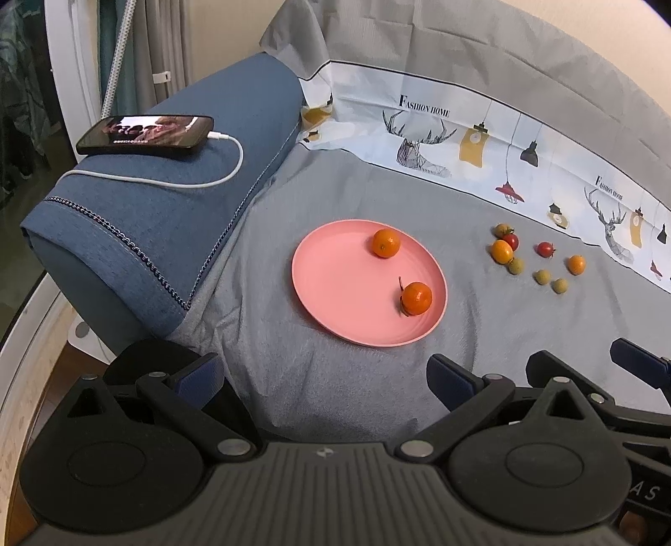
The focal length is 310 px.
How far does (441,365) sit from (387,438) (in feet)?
0.652

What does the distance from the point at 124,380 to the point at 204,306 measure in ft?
0.387

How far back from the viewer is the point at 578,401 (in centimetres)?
6.7

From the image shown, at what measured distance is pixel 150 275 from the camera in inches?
9.18

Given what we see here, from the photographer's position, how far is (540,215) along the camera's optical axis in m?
0.565

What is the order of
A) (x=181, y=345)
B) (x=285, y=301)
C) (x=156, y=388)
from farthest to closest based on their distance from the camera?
(x=285, y=301), (x=181, y=345), (x=156, y=388)

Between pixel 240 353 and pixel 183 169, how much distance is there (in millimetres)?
198

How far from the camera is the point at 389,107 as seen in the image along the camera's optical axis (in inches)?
24.92

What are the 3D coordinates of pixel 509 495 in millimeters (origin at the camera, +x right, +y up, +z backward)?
(34, -40, -40)

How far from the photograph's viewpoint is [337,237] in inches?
16.71

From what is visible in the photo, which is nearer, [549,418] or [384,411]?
[549,418]

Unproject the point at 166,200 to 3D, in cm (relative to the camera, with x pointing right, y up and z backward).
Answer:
(-14.9, 7.4, -25.5)

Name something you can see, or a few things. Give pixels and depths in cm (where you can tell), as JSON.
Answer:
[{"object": "white charging cable", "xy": [196, 186]}, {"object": "phone", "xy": [145, 135], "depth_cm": 26.5}, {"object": "pink plate", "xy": [335, 289], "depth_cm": 37.8}, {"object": "blue cushion", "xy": [167, 201], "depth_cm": 25.5}]

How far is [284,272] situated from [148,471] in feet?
1.106

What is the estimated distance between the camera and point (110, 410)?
63 millimetres

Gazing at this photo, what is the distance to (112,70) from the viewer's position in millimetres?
449

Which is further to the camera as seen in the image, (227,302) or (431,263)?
(431,263)

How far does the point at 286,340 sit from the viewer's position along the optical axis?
1.077 ft
